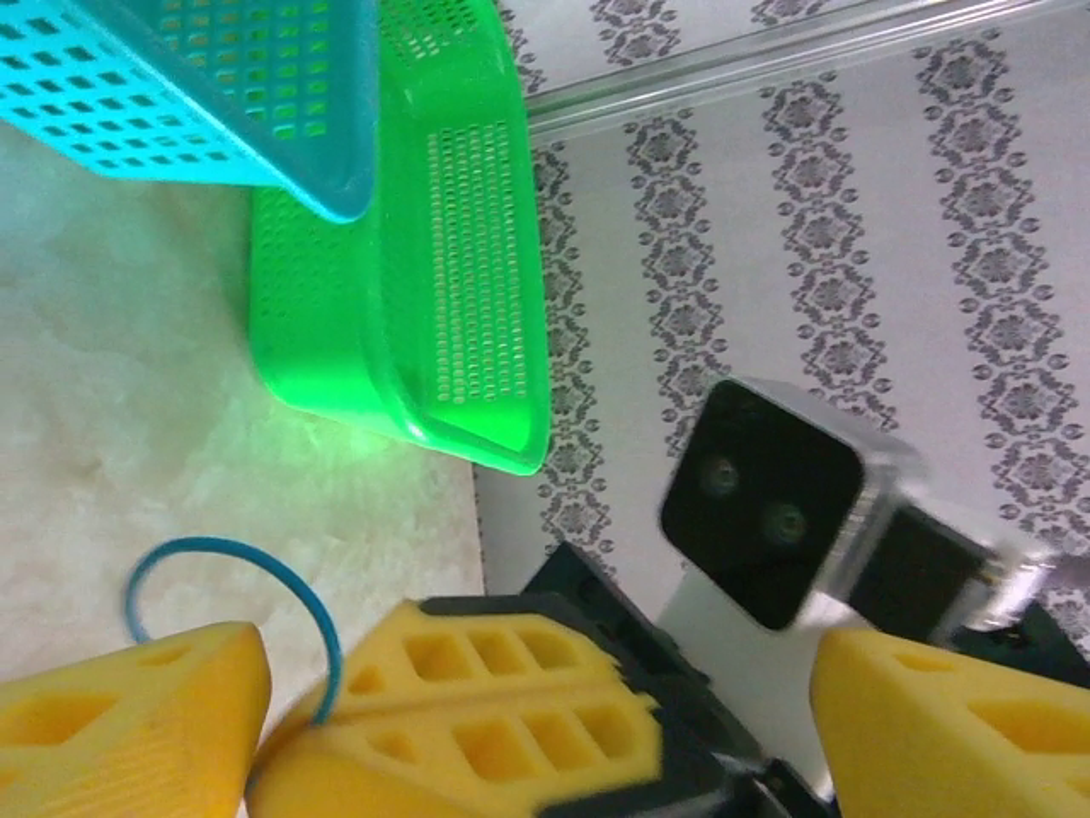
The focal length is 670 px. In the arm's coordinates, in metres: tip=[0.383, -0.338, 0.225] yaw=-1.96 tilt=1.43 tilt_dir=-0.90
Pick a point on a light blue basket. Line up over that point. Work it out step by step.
Light blue basket: pixel (149, 103)
Going straight down, the gripper lands at: (377, 669)
Error right in the image ≈ -0.014 m
Error up in the image ≈ 0.174 m
Image right, in the arm's axes = (cos(yaw), sin(yaw)) = (cos(-1.96), sin(-1.96)) = (-0.379, -0.925)
Image up, in the arm's axes = (-sin(yaw), cos(yaw)) = (0.925, -0.379)
Move = error right × image right + error up × image up = -0.014 × (-0.379, -0.925) + 0.174 × (0.925, -0.379) = (0.166, -0.053) m
Target = tip + move = (0.383, -0.338) + (0.166, -0.053) = (0.549, -0.391) m
Distance to move = √(0.166² + (-0.053)²) = 0.174 m
Lined up to begin with (within 0.02 m)? 0.174 ≥ 0.02, so no
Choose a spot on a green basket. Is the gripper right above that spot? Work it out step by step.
Green basket: pixel (399, 319)
Going straight down, the gripper lands at: (377, 669)
Error right in the image ≈ 0.241 m
Error up in the image ≈ 0.314 m
Image right, in the arm's axes = (cos(yaw), sin(yaw)) = (cos(-1.96), sin(-1.96)) = (-0.379, -0.925)
Image up, in the arm's axes = (-sin(yaw), cos(yaw)) = (0.925, -0.379)
Move = error right × image right + error up × image up = 0.241 × (-0.379, -0.925) + 0.314 × (0.925, -0.379) = (0.199, -0.342) m
Target = tip + move = (0.383, -0.338) + (0.199, -0.342) = (0.582, -0.680) m
Distance to move = √(0.199² + (-0.342)²) = 0.396 m
Lined up (within 0.02 m)? 0.396 ≥ 0.02, so no
